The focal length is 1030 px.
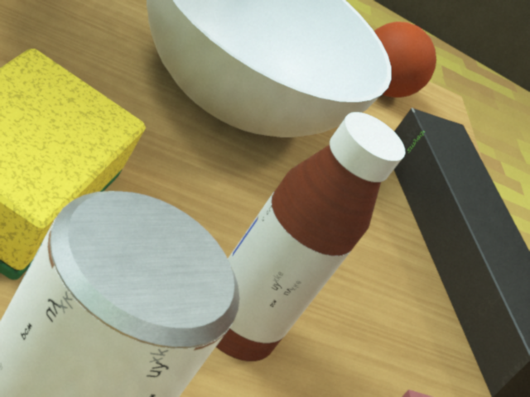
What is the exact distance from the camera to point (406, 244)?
64.7 centimetres

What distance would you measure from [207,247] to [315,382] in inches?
7.40

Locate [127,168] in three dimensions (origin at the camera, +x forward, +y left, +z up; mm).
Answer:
(562, 75, 17)

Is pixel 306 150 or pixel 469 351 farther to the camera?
pixel 306 150

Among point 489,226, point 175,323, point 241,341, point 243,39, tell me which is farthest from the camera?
point 243,39

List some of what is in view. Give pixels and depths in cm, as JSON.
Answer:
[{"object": "bottle", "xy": [307, 233], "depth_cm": 44.9}, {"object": "ball", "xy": [407, 57], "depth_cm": 74.5}]

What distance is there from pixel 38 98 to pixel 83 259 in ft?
0.689

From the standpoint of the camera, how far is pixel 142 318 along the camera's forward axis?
30.6 centimetres

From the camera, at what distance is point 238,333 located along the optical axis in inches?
19.16

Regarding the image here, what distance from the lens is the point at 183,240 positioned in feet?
1.122

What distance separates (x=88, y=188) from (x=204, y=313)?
7.02 inches

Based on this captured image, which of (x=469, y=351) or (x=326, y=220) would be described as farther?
(x=469, y=351)

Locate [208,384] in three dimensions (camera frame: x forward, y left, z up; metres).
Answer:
(0.475, 0.026, -0.086)

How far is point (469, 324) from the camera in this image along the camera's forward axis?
1.981ft

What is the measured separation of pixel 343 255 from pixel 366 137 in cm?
5.8

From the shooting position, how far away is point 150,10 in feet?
1.999

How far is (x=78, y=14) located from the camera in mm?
652

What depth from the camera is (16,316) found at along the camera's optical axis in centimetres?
33.1
